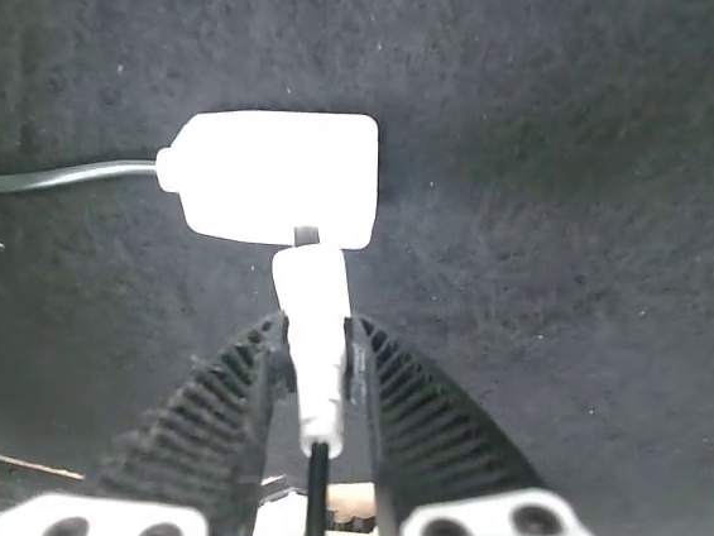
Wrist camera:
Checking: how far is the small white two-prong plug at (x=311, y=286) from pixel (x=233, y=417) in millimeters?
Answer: 41 mm
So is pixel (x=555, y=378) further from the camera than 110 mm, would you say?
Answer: yes
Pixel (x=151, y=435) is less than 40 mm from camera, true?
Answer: no
